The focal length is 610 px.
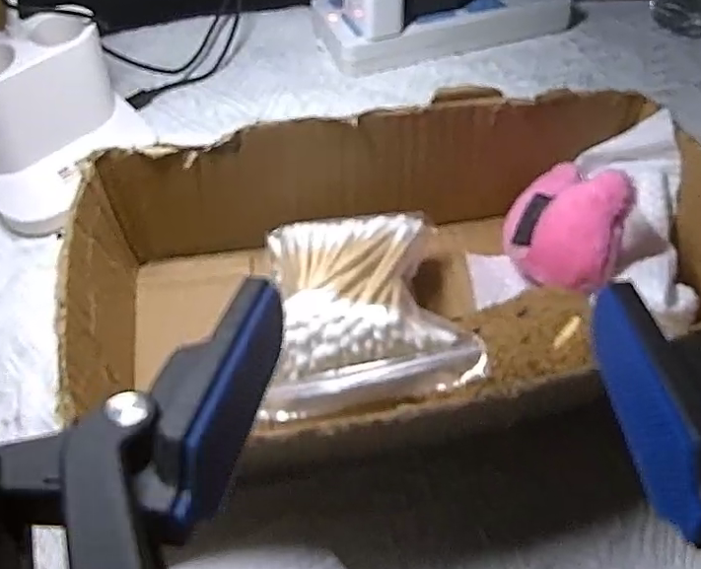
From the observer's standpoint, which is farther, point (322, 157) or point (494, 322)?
point (322, 157)

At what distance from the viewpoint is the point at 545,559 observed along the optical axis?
0.200 meters

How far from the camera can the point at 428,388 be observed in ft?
0.695

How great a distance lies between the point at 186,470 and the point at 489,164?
0.744ft

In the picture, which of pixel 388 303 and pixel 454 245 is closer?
pixel 388 303

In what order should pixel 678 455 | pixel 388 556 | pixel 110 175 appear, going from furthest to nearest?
pixel 110 175
pixel 388 556
pixel 678 455

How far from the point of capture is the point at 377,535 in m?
0.210

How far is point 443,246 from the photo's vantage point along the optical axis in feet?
0.940

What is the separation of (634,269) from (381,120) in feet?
0.397

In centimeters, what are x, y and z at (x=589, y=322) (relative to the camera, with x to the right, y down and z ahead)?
(8.0, 1.6, 19.6)

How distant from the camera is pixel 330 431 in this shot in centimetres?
16.8

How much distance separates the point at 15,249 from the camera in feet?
0.933

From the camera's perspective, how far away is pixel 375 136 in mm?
251

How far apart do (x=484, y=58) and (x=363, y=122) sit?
0.185 meters

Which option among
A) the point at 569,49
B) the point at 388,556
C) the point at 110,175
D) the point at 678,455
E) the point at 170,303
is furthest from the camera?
the point at 569,49

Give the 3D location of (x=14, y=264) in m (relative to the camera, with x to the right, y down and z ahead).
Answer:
(-0.174, -0.001, 0.279)

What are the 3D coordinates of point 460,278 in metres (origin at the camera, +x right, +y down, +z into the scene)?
(0.050, -0.002, 0.275)

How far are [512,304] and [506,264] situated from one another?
2.18 inches

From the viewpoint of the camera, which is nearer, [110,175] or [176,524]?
[176,524]

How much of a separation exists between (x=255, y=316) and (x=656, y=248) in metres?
0.190

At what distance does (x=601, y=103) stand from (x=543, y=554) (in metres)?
0.204

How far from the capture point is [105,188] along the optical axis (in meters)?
0.240

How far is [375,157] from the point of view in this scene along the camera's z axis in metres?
0.259
